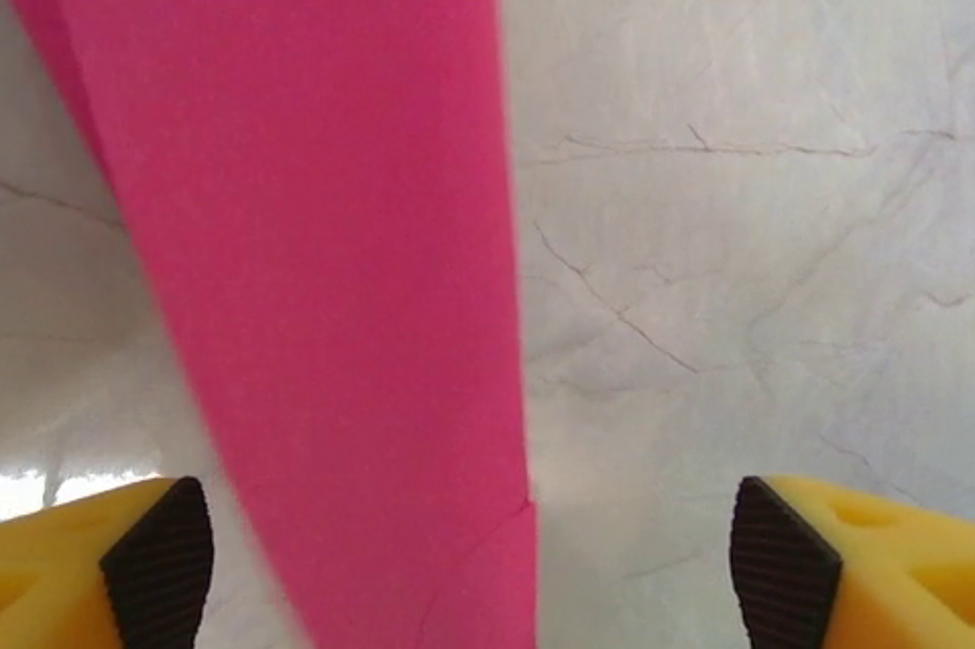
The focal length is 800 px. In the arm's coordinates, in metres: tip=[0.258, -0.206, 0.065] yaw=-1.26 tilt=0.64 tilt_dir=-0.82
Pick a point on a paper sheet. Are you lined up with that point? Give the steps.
Paper sheet: pixel (312, 234)
Where the gripper would land if lowered vertically: (312, 388)
Error right in the image ≈ 0.001 m
Error up in the image ≈ 0.026 m
Image right, in the arm's axes = (cos(yaw), sin(yaw)) = (cos(-1.26), sin(-1.26)) = (0.306, -0.952)
Image up, in the arm's axes = (-sin(yaw), cos(yaw)) = (0.952, 0.306)
Move = error right * image right + error up * image up = 0.001 * (0.306, -0.952) + 0.026 * (0.952, 0.306) = (0.025, 0.007) m
New position = tip + move = (0.258, -0.206) + (0.025, 0.007) = (0.283, -0.199) m
Distance to move = sqrt(0.025^2 + 0.007^2) = 0.026 m
Lined up (within 0.02 m)? 0.026 >= 0.02, so no
